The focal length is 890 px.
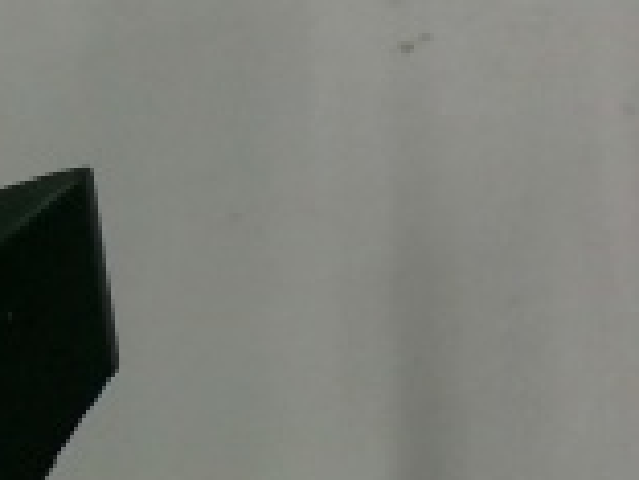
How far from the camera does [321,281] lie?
0.20 m

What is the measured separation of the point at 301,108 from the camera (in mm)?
209

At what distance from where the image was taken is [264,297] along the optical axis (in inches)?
8.12

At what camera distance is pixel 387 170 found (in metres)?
0.20

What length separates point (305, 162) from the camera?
0.21m

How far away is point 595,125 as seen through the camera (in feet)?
0.65

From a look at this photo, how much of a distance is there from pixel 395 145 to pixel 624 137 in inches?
2.10

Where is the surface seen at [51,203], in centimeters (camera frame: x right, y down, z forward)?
(-2.4, -0.4, 8.8)

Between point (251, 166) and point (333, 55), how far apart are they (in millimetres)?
32

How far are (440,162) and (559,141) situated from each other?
0.092ft

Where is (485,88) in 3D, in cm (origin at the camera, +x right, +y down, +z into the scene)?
(3.9, -3.5, 20.3)

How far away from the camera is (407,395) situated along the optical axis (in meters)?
0.20

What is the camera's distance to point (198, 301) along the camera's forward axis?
0.683 ft

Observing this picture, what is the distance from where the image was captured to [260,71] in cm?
21.1

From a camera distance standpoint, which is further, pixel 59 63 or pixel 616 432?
pixel 59 63

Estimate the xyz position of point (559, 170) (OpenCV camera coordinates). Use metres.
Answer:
(0.055, -0.016, 0.200)

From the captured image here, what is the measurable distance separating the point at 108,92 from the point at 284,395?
0.265ft

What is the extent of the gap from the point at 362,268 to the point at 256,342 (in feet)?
0.09

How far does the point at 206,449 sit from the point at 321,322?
0.04 m
